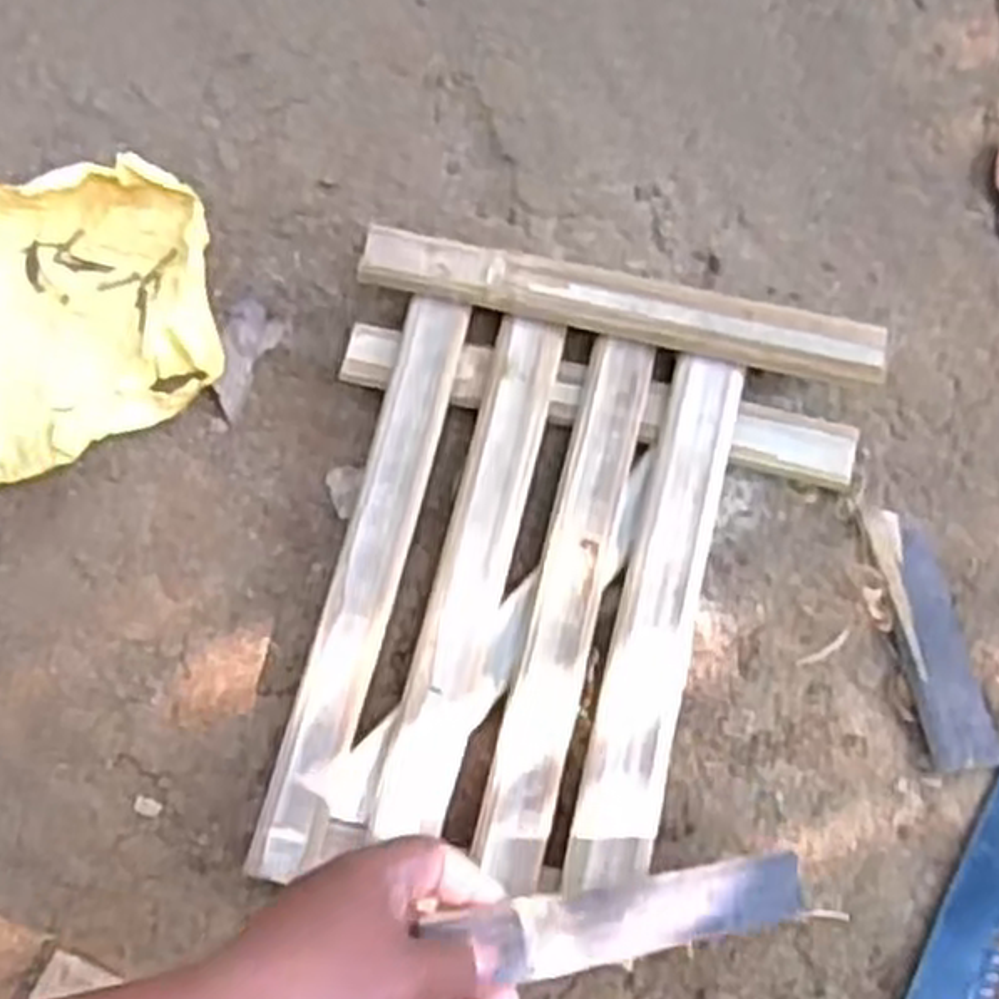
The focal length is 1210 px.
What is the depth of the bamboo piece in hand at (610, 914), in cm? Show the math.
Opposite edges: (420, 936), (798, 861)
Physical size ≈ 16.7 cm
Size in the image = √((798 − 420)² + (936 − 861)²) = 385 px
Depth = focal length × physical size ÷ size in the image = 1210 × 16.7 ÷ 385 = 52.5 cm
